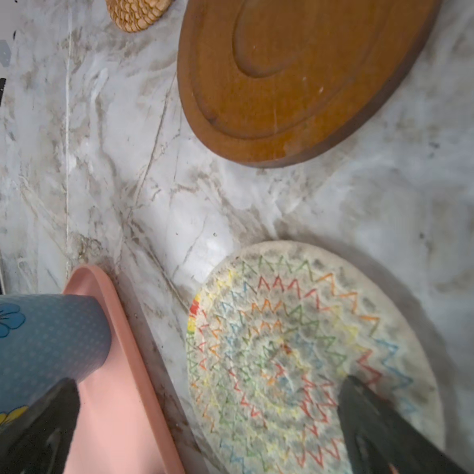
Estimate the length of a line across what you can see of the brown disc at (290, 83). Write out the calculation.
Actual span ≈ 9.8 cm
Endpoints: (178, 83), (399, 83)
Span in pixels = 399 - 178 = 221 px
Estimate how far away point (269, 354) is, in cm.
11.7
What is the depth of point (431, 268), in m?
0.08
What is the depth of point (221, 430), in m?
0.14
